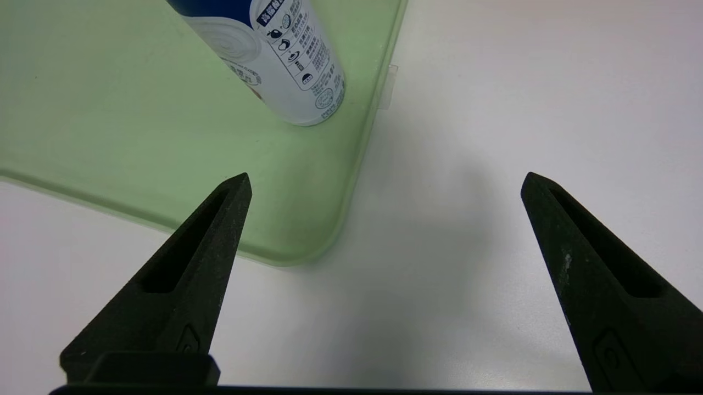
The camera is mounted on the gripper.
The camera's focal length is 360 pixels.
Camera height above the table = 20.1cm
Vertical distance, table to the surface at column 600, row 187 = 0.0cm
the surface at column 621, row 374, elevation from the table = 11.9cm
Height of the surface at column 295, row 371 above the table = 0.0cm
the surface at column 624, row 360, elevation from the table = 12.0cm
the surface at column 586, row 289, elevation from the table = 11.0cm
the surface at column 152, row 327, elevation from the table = 14.2cm
